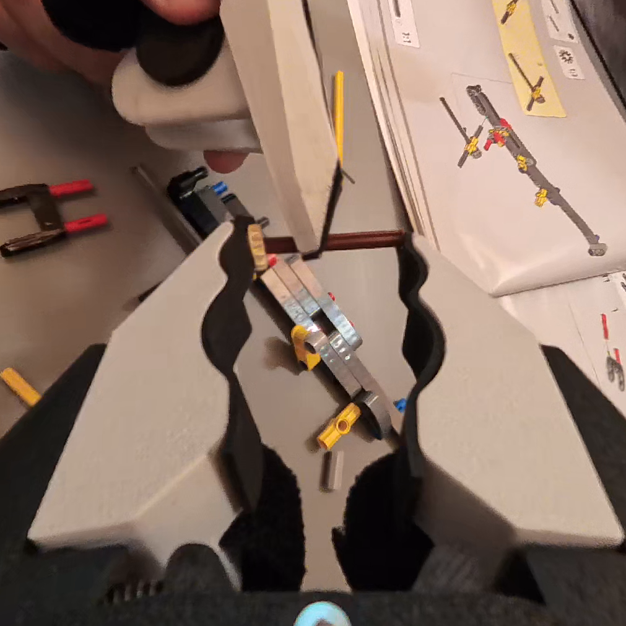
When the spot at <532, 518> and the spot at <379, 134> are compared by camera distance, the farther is the spot at <379, 134>.
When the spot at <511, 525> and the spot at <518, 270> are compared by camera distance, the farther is the spot at <518, 270>.
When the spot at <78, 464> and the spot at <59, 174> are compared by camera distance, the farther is the spot at <59, 174>.
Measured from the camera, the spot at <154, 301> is 108 millimetres away.
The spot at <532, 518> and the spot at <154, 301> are 81 millimetres apart.
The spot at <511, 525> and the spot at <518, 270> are 241 millimetres apart.
